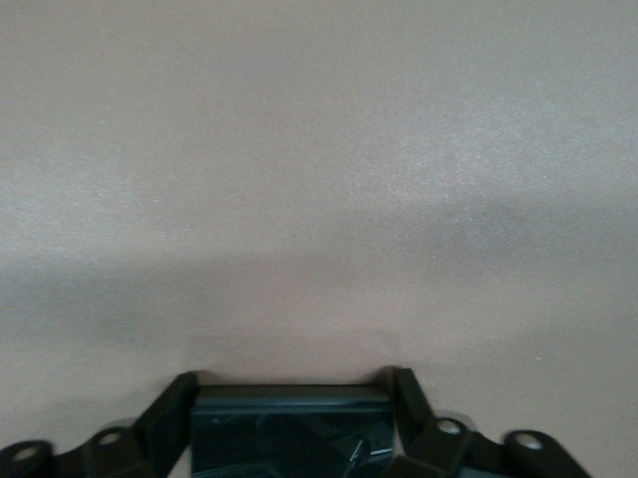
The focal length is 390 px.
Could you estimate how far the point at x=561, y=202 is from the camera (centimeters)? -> Approximately 14.6 cm.
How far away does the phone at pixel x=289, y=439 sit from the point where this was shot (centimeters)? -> Approximately 13.2 cm.
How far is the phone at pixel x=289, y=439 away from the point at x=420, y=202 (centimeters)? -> Approximately 9.6 cm.
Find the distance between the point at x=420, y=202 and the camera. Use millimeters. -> Approximately 144 mm.
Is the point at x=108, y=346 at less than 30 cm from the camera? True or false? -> True.
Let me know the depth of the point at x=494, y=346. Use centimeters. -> Approximately 14.7 cm.
